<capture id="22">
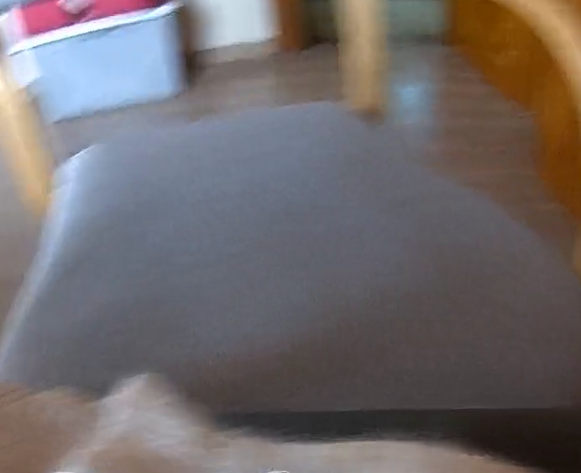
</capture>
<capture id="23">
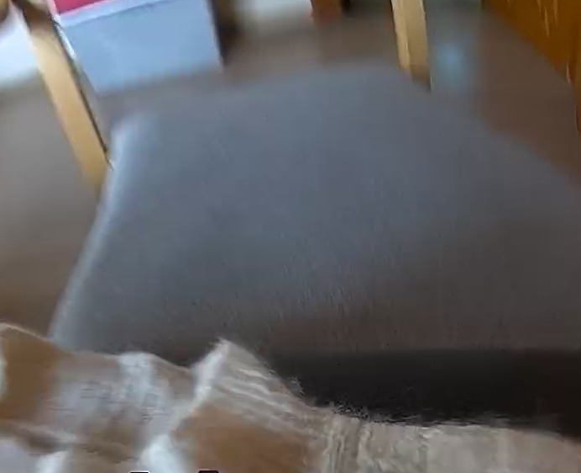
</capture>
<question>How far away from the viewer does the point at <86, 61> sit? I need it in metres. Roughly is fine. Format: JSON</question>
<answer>{"value_m": 1.65}</answer>
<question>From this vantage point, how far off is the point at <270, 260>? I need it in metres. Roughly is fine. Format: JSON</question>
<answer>{"value_m": 0.34}</answer>
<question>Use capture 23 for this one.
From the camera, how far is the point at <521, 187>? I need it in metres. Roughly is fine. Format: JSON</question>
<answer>{"value_m": 0.38}</answer>
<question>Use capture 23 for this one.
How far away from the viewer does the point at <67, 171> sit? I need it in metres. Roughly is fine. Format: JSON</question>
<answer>{"value_m": 1.41}</answer>
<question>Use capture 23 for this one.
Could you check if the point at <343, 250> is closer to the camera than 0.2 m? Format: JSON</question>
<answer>{"value": false}</answer>
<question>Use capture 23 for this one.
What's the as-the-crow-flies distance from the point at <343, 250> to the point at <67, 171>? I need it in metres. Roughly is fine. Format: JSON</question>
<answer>{"value_m": 1.28}</answer>
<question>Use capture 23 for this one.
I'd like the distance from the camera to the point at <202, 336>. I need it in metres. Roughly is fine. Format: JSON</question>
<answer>{"value_m": 0.30}</answer>
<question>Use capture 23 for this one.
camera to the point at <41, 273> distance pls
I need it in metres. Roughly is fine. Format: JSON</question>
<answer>{"value_m": 1.07}</answer>
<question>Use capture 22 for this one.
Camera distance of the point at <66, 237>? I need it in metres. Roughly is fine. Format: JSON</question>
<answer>{"value_m": 0.40}</answer>
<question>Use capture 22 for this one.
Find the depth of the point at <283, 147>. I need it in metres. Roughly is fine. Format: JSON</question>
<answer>{"value_m": 0.49}</answer>
